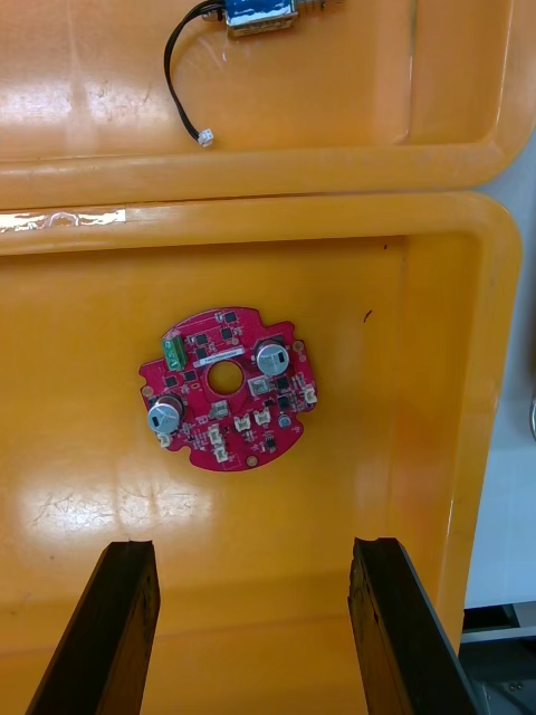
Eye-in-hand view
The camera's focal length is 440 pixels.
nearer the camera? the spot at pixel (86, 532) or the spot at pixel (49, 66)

spot at pixel (49, 66)

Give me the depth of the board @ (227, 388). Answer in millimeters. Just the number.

240

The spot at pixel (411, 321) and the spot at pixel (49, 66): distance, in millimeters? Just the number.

209

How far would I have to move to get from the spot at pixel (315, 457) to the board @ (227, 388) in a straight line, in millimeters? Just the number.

73

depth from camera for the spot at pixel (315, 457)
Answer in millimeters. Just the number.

266

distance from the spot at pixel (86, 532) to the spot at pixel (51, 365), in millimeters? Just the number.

110

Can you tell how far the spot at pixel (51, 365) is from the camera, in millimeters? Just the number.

233

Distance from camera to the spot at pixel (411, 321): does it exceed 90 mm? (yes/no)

yes

